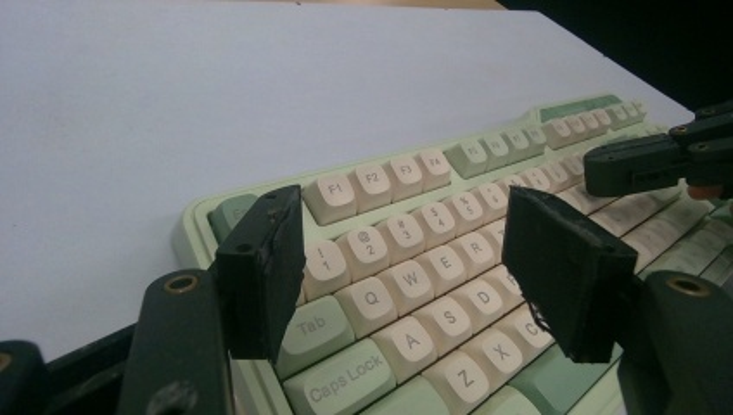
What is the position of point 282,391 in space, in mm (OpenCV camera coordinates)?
(-25, 54, 109)

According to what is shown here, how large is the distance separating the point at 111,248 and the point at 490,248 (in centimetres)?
15.8

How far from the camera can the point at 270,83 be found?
0.257 m

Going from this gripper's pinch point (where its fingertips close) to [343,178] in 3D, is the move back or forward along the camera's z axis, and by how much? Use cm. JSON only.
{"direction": "forward", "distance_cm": 4.4}

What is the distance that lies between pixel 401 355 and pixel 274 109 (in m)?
0.176

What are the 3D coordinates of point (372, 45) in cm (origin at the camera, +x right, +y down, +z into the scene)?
(0.5, -14.6, 33.8)

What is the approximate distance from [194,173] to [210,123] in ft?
0.138

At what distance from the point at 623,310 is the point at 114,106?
0.242m

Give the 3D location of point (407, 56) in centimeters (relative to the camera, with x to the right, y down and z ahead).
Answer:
(3.7, -13.8, 34.2)

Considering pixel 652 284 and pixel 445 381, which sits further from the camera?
pixel 445 381

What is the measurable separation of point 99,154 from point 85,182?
19 millimetres

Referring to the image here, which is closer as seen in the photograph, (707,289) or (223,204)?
(707,289)

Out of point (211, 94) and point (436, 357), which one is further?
point (211, 94)

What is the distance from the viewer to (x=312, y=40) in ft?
1.031

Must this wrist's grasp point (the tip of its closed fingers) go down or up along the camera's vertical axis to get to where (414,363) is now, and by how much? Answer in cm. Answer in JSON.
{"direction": "down", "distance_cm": 4.9}

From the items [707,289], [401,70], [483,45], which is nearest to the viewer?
[707,289]

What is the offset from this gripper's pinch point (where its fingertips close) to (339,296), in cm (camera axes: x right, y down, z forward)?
(-1.9, 2.9, 1.8)

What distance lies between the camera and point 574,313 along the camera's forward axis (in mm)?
73

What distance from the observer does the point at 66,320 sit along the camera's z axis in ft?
0.427

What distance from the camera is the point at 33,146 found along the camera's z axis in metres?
0.174

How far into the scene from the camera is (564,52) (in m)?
0.468

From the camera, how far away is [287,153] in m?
0.216

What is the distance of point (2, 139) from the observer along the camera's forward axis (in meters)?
0.172

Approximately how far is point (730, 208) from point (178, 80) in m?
0.371

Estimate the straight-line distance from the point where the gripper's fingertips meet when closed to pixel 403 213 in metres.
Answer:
0.046

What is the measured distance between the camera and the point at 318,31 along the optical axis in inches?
12.95

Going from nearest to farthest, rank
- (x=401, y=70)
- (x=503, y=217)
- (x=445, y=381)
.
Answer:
1. (x=445, y=381)
2. (x=503, y=217)
3. (x=401, y=70)
